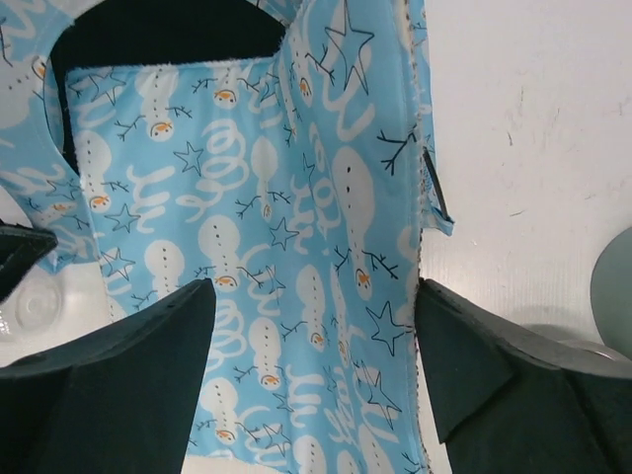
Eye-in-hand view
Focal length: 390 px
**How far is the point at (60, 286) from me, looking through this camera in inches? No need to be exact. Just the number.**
14

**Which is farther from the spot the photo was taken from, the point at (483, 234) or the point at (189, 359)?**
point at (483, 234)

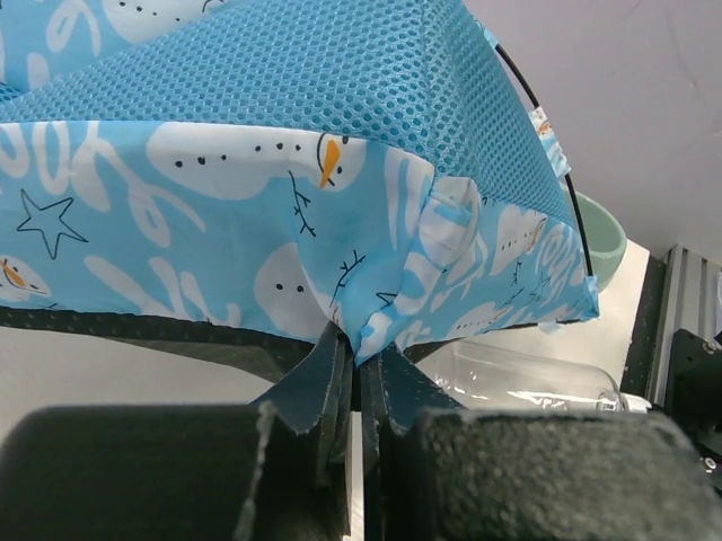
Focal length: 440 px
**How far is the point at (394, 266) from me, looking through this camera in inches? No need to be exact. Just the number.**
5

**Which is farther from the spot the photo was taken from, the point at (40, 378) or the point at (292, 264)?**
point at (40, 378)

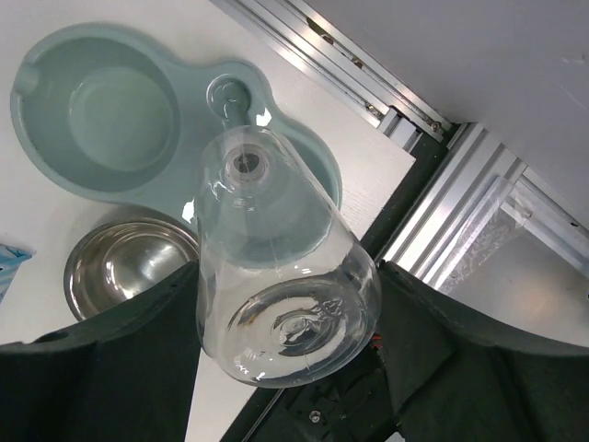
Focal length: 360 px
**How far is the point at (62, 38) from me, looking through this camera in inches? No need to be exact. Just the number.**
11

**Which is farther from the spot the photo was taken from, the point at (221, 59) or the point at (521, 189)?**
point at (521, 189)

